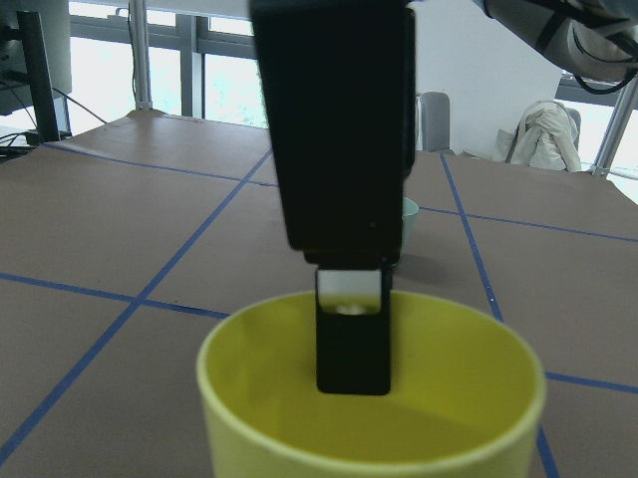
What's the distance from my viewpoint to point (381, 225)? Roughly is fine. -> 5 in
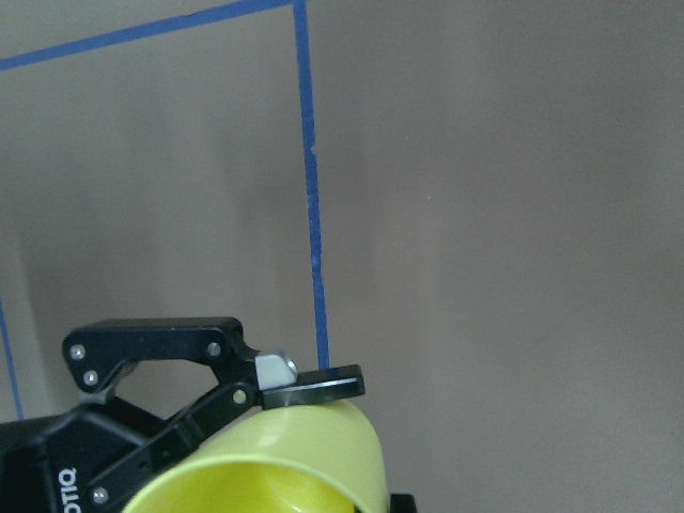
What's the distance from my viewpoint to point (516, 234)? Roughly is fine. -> 12 in
